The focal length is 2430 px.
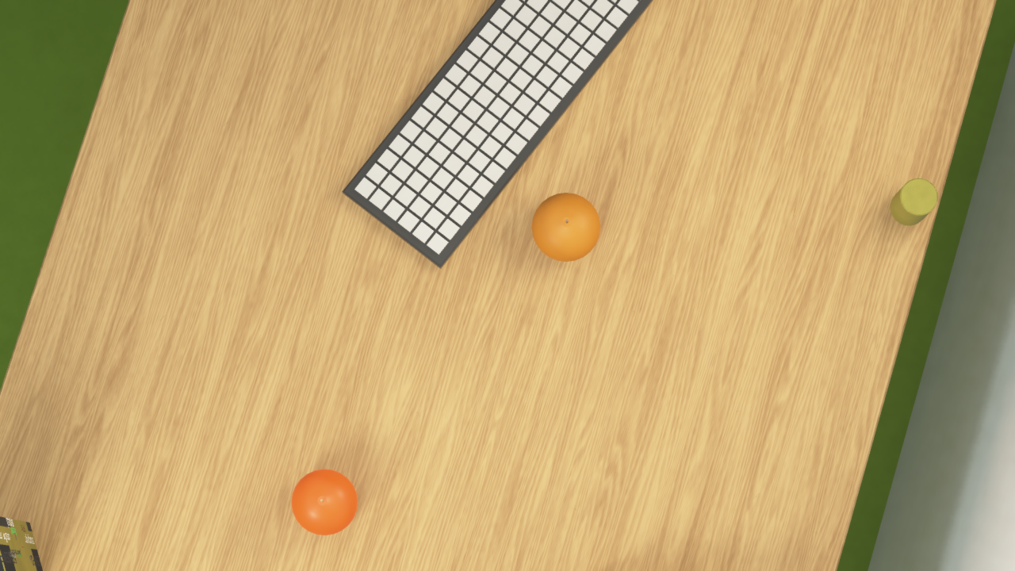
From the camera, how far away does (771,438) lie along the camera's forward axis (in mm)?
2497

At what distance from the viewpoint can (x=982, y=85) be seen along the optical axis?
10.484ft

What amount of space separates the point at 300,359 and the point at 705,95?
1.657 feet

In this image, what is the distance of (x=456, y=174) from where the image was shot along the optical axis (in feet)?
8.269

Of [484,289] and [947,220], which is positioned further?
[947,220]

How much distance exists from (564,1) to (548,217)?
0.793 feet

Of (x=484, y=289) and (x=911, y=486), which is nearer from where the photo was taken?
(x=484, y=289)

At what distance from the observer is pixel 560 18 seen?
8.334 feet

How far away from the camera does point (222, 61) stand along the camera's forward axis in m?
2.552

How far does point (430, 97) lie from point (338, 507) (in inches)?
17.31

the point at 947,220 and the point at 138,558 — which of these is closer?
the point at 138,558

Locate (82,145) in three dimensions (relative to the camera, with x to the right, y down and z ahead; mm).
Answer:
(-444, -146, 2539)

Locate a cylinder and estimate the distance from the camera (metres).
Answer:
[913, 201], 2.463 metres

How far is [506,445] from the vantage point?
2.497m

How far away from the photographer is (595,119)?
254.3 cm

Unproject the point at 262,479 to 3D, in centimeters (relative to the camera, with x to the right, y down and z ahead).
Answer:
(-25.2, 19.9, 249.2)

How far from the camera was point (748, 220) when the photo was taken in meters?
2.528

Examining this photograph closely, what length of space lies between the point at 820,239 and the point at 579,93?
294mm
